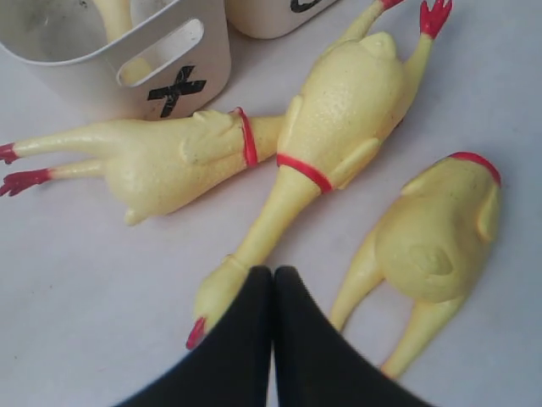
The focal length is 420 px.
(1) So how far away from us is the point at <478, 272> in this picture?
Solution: Depth: 12.7 inches.
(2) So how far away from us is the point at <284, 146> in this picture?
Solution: Depth: 12.9 inches.
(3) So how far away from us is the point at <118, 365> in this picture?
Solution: Depth: 13.5 inches.
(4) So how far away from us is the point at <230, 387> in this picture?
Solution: Depth: 2.5 inches.
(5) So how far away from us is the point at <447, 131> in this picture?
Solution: Depth: 16.0 inches.
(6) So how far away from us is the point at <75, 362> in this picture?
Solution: Depth: 13.6 inches.
